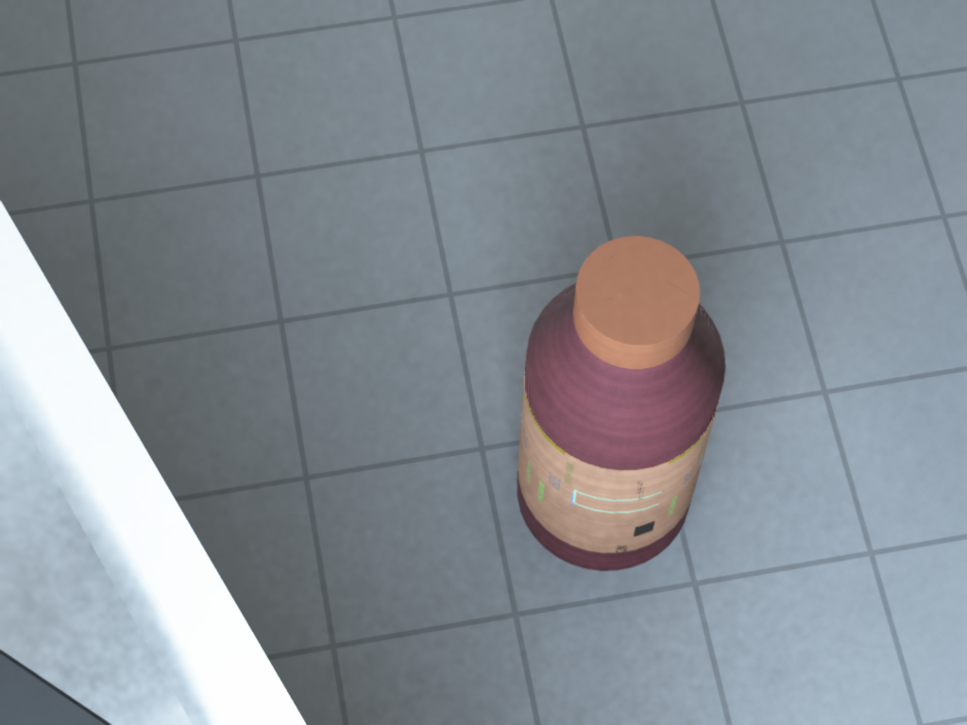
- How far back from the lens is the bottle at x=618, y=407? Tell me briefly.
- 51.1 cm, roughly.
- Compare the point at x=28, y=383 with the point at x=712, y=419: which one is closer to the camera? Tell me briefly.
- That would be the point at x=28, y=383.
- Quick check: how far is the bottle at x=618, y=407 from the point at x=28, y=383? Tell me briefly.
- It comes to 14.5 cm.
